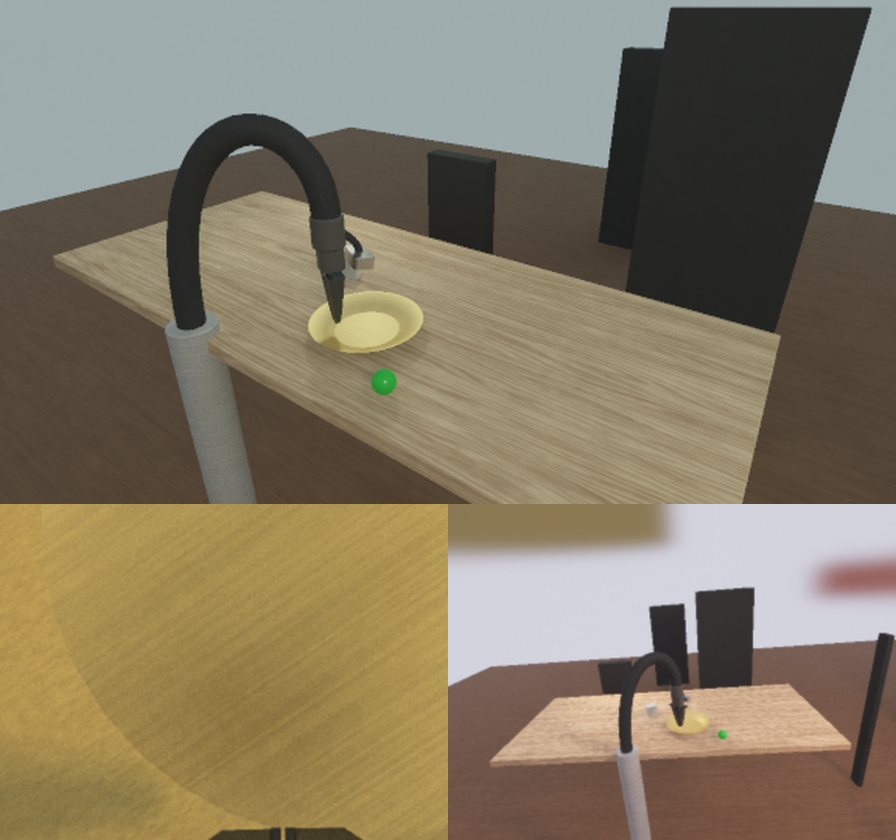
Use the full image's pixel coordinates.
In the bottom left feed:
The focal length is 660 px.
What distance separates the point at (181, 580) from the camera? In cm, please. 12.2
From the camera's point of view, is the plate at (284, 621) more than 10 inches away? No.
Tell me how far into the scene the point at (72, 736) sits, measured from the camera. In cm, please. 12.7
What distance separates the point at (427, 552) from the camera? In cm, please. 11.9
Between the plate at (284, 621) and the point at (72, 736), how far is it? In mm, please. 45
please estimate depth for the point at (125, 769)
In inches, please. 5.1
